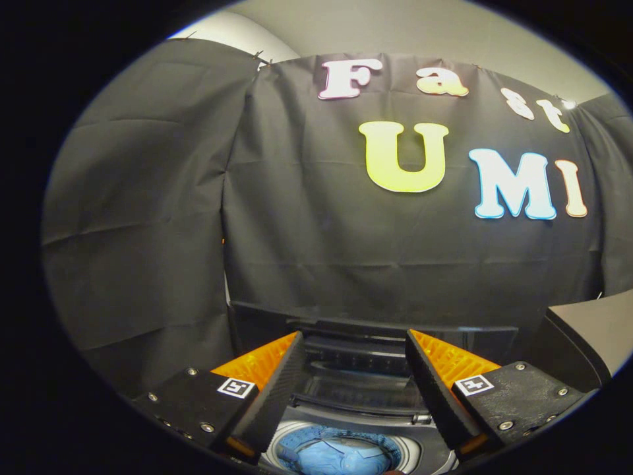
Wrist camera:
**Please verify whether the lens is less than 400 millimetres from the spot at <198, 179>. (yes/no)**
no

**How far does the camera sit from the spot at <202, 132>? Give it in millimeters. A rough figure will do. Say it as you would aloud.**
six hundred three millimetres

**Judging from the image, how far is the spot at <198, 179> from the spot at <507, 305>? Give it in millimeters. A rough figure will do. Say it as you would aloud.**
one thousand one hundred ninety-nine millimetres

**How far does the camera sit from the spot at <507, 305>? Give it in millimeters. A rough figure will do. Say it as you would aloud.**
five hundred twenty-six millimetres

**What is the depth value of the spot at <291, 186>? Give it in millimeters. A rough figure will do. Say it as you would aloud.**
seven hundred twelve millimetres

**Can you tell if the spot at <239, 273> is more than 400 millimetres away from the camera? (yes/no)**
yes

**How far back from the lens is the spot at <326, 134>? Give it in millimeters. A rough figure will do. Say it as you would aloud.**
seven hundred four millimetres

